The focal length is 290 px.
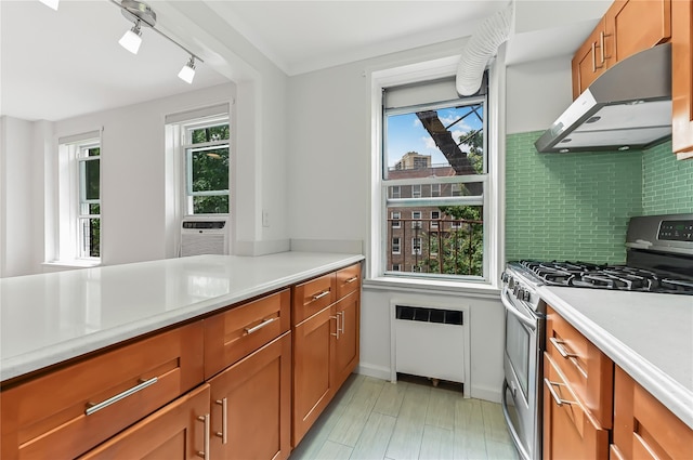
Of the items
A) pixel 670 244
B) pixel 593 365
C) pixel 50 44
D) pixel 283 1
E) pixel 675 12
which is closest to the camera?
pixel 593 365

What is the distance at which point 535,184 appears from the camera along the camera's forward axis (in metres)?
1.81

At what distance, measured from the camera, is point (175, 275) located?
1258mm

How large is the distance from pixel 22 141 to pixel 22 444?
4.71 m

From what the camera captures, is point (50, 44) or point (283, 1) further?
point (50, 44)

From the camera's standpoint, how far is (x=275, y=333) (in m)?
1.19

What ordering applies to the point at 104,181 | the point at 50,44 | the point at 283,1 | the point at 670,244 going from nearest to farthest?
the point at 670,244 < the point at 283,1 < the point at 50,44 < the point at 104,181

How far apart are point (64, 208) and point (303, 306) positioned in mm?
4000

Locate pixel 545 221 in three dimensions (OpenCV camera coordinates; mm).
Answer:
(1223, -53, 1794)

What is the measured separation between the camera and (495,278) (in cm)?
194

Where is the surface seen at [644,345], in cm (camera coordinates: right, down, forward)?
(64, 25, 62)

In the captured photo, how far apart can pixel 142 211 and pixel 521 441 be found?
3493 millimetres

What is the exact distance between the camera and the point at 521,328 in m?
1.38

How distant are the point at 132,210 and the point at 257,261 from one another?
6.88ft

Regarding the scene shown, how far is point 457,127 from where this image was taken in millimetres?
2176

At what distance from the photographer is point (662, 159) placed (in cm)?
146

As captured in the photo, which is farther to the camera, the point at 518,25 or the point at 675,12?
the point at 518,25

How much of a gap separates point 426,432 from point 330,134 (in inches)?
81.3

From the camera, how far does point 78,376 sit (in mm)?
580

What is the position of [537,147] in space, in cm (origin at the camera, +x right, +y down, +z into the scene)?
(114, -49, 173)

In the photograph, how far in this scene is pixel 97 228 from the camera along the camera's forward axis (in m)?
3.58

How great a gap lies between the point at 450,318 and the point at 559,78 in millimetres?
1632

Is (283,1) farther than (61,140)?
No
